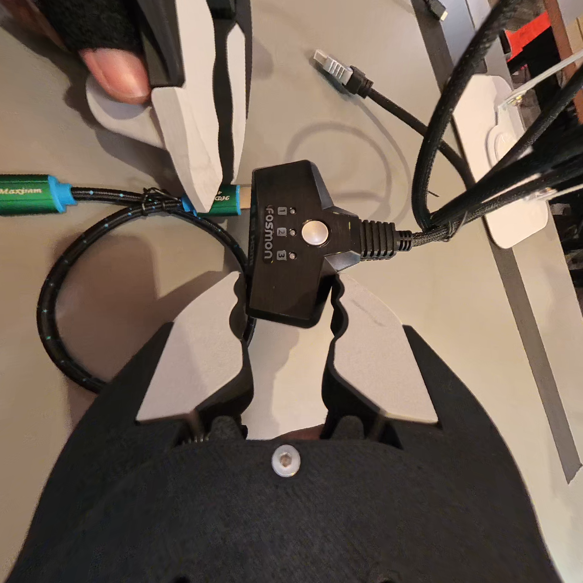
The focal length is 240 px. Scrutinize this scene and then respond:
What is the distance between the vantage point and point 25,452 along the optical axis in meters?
0.12

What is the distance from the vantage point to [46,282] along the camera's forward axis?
127 mm

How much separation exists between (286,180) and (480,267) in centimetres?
28.4

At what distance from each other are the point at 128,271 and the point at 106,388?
10.0cm

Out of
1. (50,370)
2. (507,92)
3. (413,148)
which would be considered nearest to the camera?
(50,370)

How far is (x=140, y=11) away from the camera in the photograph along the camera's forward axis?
0.08 m

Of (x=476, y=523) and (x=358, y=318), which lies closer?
(x=476, y=523)

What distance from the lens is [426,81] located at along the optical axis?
11.24 inches

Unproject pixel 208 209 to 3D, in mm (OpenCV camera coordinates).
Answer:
(-46, -45, 135)

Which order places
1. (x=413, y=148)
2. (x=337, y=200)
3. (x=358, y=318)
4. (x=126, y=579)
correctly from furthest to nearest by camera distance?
(x=413, y=148)
(x=337, y=200)
(x=358, y=318)
(x=126, y=579)

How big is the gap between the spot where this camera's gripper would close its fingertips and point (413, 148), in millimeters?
232

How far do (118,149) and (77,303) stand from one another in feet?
0.32

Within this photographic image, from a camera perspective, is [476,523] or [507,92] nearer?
[476,523]

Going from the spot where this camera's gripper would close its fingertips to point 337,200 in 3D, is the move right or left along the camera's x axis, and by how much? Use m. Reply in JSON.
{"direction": "right", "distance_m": 0.042}

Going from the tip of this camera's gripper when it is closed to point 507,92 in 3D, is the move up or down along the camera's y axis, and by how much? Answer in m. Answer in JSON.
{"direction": "up", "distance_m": 0.281}

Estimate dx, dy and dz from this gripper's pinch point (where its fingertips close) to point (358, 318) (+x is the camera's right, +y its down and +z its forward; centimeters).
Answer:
(2.7, 1.9, -5.0)

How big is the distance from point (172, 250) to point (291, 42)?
0.694ft

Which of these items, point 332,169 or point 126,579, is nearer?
point 126,579

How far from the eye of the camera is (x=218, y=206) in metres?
0.14

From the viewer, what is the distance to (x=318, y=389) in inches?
7.61

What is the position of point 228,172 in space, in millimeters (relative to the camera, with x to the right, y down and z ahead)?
(-37, -71, 146)

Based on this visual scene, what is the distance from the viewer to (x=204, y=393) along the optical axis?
0.220 feet

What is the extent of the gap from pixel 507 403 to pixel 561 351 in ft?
0.53

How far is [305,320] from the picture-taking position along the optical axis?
124 millimetres

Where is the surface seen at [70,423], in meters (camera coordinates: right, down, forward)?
(-0.118, 0.070, 0.131)

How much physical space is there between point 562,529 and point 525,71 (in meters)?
3.43

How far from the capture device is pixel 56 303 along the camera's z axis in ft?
0.44
